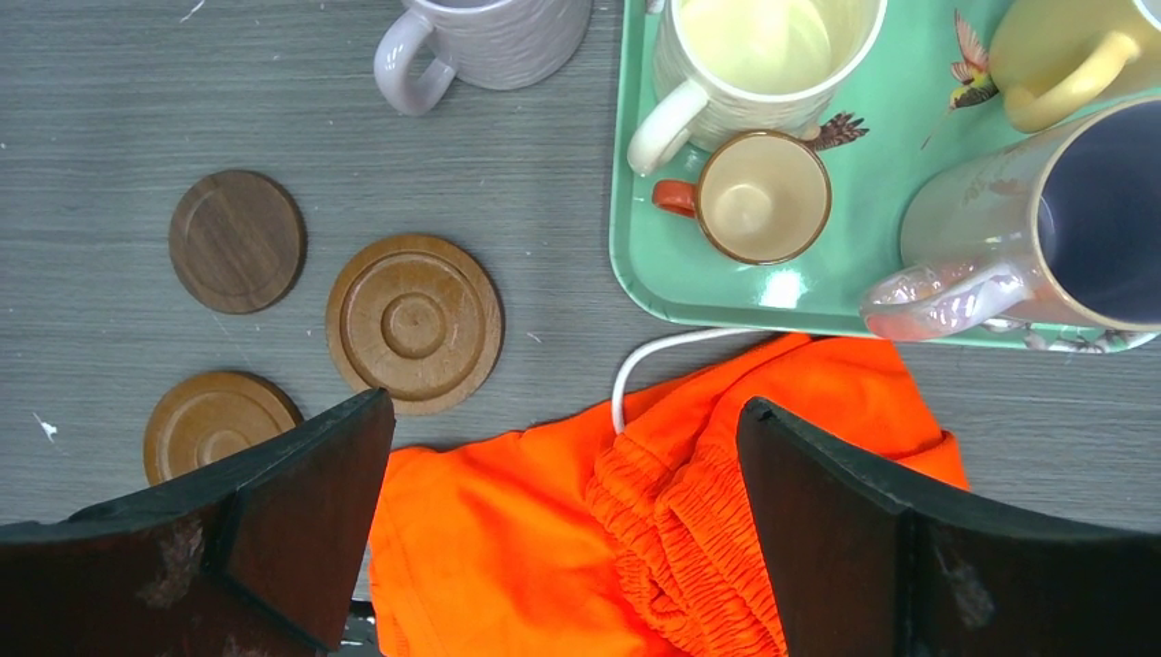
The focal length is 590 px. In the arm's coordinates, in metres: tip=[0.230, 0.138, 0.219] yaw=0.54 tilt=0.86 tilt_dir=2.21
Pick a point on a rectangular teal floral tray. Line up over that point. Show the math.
Rectangular teal floral tray: pixel (703, 290)
Spot straight below the gripper: (605, 359)
Gap right in the picture: about 0.058 m
Gap up in the picture: about 0.040 m
Picture right, in the arm's axes = (cos(yaw), sin(yaw)) = (cos(0.54), sin(0.54)) = (0.858, 0.514)
Picture up, in the arm's axes = (-sin(yaw), cos(yaw)) = (-0.514, 0.858)
Move = gap right * picture right + gap up * picture up = 0.058 * (0.858, 0.514) + 0.040 * (-0.514, 0.858) = (0.029, 0.064) m
New position = tip + move = (0.230, 0.138) + (0.029, 0.064) = (0.259, 0.202) m
Distance to move = sqrt(0.029^2 + 0.064^2) = 0.070 m
Lined up before moving (within 0.02 m)? 0.070 >= 0.02, so no
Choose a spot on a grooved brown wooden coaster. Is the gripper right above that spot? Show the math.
Grooved brown wooden coaster: pixel (223, 411)
Spot straight below the gripper: (605, 359)
Gap right in the picture: about -0.241 m
Gap up in the picture: about -0.034 m
Picture right, in the arm's axes = (cos(yaw), sin(yaw)) = (cos(0.54), sin(0.54)) = (0.858, 0.514)
Picture up, in the arm's axes = (-sin(yaw), cos(yaw)) = (-0.514, 0.858)
Move = gap right * picture right + gap up * picture up = -0.241 * (0.858, 0.514) + (-0.034) * (-0.514, 0.858) = (-0.189, -0.153) m
New position = tip + move = (0.230, 0.138) + (-0.189, -0.153) = (0.041, -0.015) m
Distance to move = sqrt((-0.189)^2 + (-0.153)^2) = 0.243 m
Lined up (within 0.02 m)? 0.243 >= 0.02, so no
